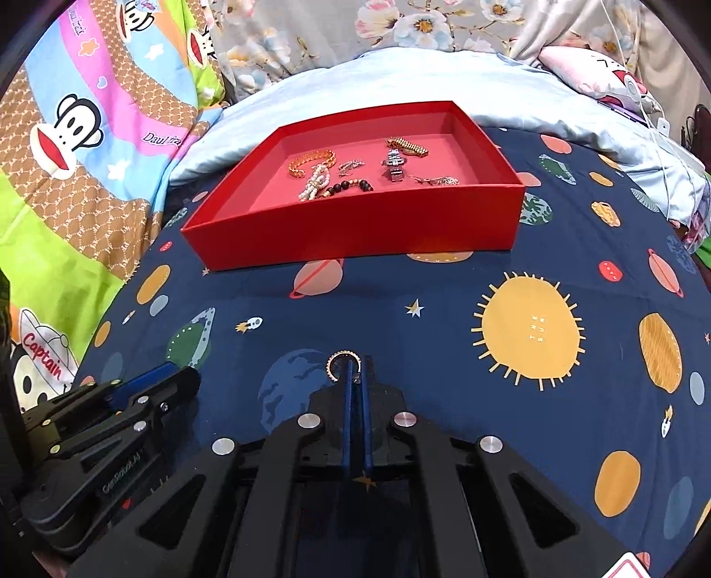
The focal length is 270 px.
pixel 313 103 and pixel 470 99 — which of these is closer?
pixel 470 99

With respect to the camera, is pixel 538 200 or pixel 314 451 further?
pixel 538 200

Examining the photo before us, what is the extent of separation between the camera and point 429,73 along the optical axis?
0.539m

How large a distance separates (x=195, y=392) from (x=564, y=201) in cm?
32.8

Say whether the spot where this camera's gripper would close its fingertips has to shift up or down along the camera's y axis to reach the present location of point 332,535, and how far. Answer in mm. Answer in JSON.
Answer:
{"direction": "down", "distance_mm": 70}

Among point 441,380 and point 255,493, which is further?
point 441,380

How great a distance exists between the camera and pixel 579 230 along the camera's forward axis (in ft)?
0.530

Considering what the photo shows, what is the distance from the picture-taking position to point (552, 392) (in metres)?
0.106

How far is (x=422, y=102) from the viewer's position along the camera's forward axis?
0.276 meters

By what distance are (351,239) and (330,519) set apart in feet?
0.523

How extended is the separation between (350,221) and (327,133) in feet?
0.800

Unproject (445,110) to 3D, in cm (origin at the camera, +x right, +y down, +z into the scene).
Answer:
(11.3, -24.1, 27.7)

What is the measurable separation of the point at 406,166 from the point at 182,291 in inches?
9.93

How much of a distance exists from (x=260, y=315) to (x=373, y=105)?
0.362 meters

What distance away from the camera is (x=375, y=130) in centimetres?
31.4

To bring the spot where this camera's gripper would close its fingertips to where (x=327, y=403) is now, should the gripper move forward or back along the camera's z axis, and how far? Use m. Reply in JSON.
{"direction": "back", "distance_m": 0.038}

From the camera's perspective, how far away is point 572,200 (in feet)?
0.606

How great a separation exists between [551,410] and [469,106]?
0.385m

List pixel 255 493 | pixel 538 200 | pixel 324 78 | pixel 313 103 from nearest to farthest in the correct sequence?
1. pixel 255 493
2. pixel 538 200
3. pixel 313 103
4. pixel 324 78

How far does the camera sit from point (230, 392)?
145mm

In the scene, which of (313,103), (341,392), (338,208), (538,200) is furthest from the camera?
(313,103)

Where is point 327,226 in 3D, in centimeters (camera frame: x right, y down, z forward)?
(-1.8, -4.6, 16.7)

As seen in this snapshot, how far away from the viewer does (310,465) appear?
0.214 feet

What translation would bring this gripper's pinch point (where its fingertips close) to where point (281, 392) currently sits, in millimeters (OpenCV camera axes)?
(-42, 14, 11)

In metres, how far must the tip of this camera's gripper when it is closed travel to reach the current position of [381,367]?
0.015

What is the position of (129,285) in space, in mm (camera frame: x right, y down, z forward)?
(-283, -18, 257)

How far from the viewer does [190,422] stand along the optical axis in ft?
0.447
